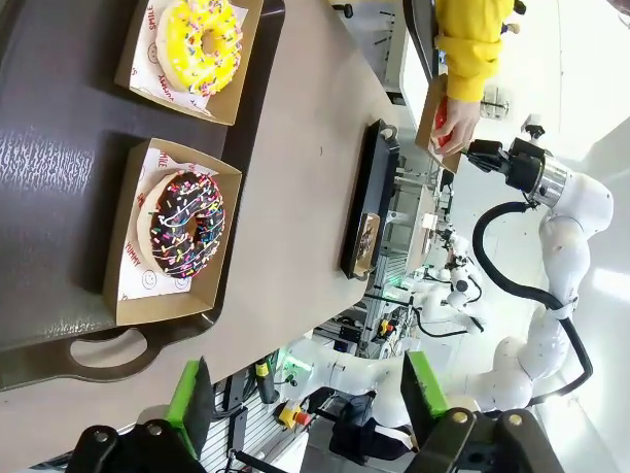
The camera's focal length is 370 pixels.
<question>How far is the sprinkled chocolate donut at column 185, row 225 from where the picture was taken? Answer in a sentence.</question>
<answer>In camera coordinates, the sprinkled chocolate donut at column 185, row 225 has a depth of 292 millimetres.</answer>
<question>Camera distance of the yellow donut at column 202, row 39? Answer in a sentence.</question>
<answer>The camera's distance to the yellow donut at column 202, row 39 comes out to 274 millimetres.</answer>
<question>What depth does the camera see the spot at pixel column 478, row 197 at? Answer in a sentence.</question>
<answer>Relative to the camera, the spot at pixel column 478, row 197 sits at a depth of 4231 millimetres.</answer>
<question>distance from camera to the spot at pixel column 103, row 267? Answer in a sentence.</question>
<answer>In this image, the depth of the spot at pixel column 103, row 267 is roughly 266 millimetres.</answer>
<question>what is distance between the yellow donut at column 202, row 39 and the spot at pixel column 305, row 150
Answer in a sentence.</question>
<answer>The distance of the yellow donut at column 202, row 39 from the spot at pixel column 305, row 150 is about 301 millimetres.</answer>
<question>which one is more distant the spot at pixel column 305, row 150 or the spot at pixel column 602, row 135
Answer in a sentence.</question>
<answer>Of the spot at pixel column 305, row 150 and the spot at pixel column 602, row 135, the one farther from the camera is the spot at pixel column 602, row 135.</answer>
